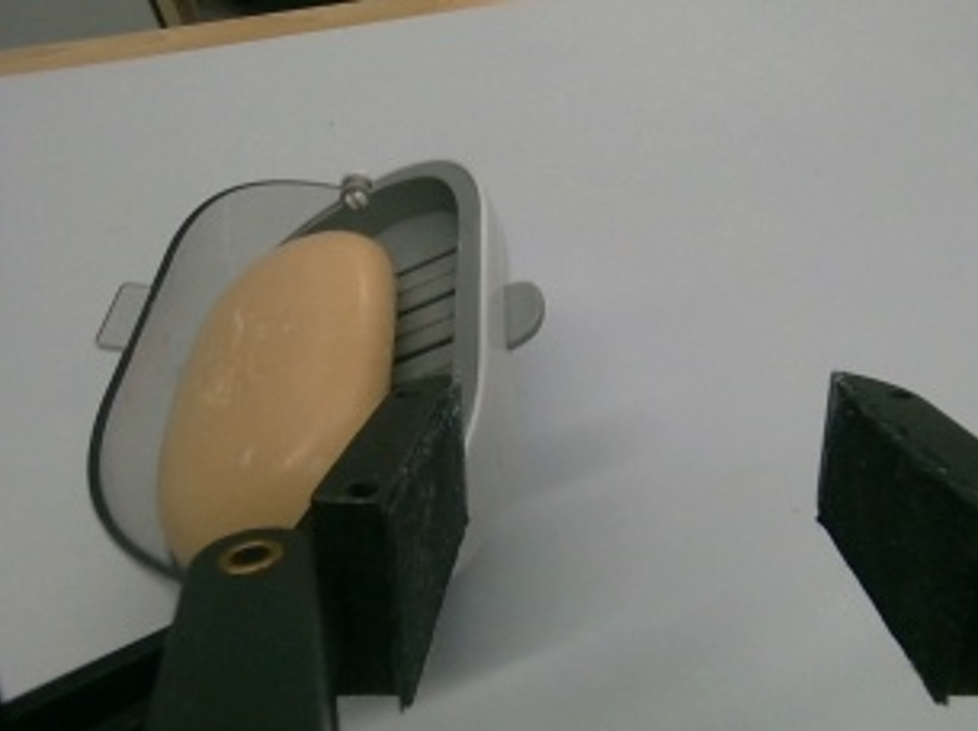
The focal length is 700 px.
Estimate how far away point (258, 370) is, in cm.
15.2
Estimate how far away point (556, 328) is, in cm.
23.7
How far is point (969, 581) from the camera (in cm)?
7.1
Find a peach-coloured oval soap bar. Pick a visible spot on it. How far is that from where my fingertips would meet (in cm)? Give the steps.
Where the fingertips would meet: at (630, 431), depth ~ 11.4 cm
Peach-coloured oval soap bar: at (283, 379), depth ~ 14.9 cm
Ahead = object depth - fingertip depth = 14.9 - 11.4 = 3.5 cm
Right of the fingertips ~ -7.1 cm
Down from the fingertips ~ -0.9 cm
Straight-line distance = sqrt(ahead**2 + right**2 + down**2) = sqrt(3.5**2 + (-7.1)**2 + (-0.9)**2) = 8.0 cm
